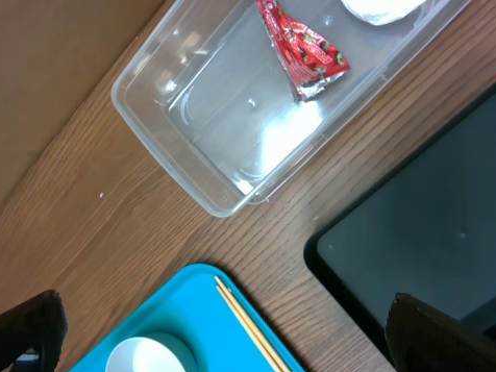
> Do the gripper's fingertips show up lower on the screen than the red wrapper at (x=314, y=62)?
Yes
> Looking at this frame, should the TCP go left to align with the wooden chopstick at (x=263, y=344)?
No
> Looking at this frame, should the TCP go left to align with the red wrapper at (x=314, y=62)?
No
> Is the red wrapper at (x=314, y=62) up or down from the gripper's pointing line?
Up
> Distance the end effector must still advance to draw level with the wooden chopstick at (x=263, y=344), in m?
0.22 m
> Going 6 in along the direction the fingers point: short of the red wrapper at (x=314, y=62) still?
Yes
